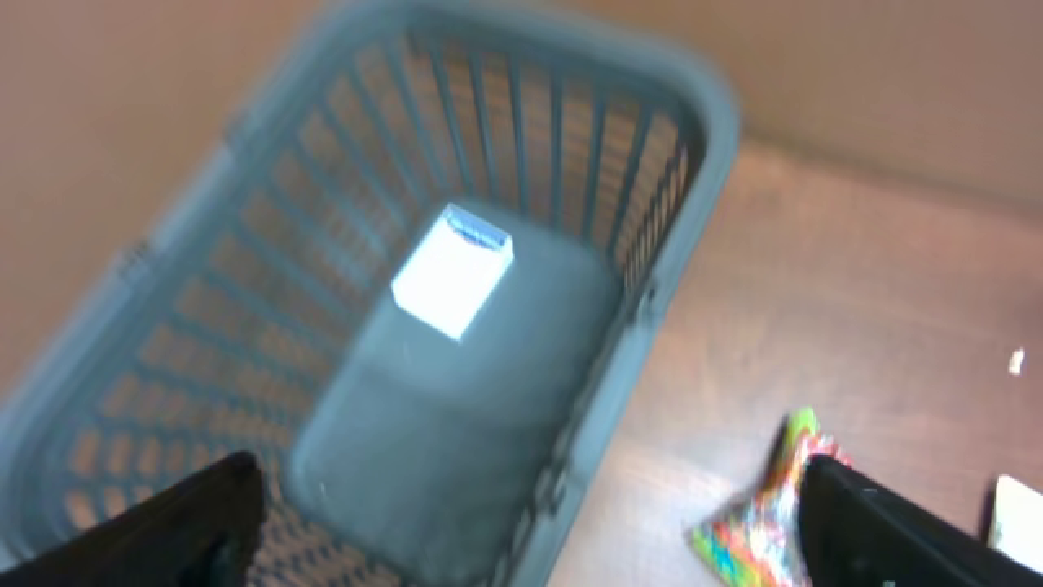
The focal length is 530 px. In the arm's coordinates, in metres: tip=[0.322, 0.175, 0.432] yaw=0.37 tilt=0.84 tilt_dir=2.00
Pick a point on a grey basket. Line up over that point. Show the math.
Grey basket: at (527, 116)
Where the gripper would land: (542, 500)
Error right in the picture: about -0.010 m
Error up in the picture: about 0.274 m
Picture right, in the arm's axes = (cos(yaw), sin(yaw)) = (cos(0.37), sin(0.37)) = (0.932, 0.362)
Picture up, in the arm's axes = (-sin(yaw), cos(yaw)) = (-0.362, 0.932)
Move = error right * picture right + error up * picture up = -0.010 * (0.932, 0.362) + 0.274 * (-0.362, 0.932) = (-0.109, 0.252) m
Goal = tip + move = (0.322, 0.175) + (-0.109, 0.252) = (0.213, 0.427) m
Distance to move = sqrt((-0.109)^2 + 0.252^2) = 0.275 m
Lined up before moving (within 0.02 m)? 0.275 >= 0.02, so no
